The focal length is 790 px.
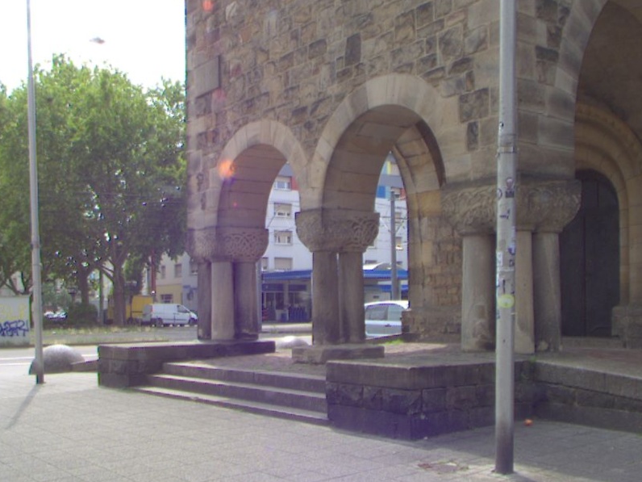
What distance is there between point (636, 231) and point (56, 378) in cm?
1040

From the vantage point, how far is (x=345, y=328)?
1148 cm

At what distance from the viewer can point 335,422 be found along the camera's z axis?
8.08 meters

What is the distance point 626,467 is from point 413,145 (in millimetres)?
11047

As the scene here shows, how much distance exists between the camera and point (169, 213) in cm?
5831

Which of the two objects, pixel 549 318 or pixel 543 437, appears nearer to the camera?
pixel 543 437

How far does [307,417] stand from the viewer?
8.42 meters

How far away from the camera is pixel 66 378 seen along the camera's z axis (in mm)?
14303

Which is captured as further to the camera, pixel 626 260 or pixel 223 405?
pixel 626 260

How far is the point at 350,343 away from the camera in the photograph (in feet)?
37.4

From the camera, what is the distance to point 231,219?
13.4 meters

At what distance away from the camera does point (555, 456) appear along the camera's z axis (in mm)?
6627

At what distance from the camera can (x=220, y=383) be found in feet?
33.9

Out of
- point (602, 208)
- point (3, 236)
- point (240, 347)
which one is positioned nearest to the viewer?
point (240, 347)

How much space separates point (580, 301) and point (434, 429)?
341 inches

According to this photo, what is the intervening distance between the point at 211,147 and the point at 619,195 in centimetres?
696

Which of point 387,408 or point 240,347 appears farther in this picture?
point 240,347

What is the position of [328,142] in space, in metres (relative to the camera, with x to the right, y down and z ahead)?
(0.08, -1.28, 11.05)

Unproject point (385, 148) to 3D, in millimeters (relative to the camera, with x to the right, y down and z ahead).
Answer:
(854, -1223, 11339)

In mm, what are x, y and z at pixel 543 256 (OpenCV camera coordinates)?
(2417, 180, 9027)

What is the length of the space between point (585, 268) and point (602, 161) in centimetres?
196

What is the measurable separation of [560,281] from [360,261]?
3254 mm

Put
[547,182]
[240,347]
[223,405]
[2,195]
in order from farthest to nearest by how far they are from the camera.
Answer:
[2,195] > [240,347] > [223,405] > [547,182]
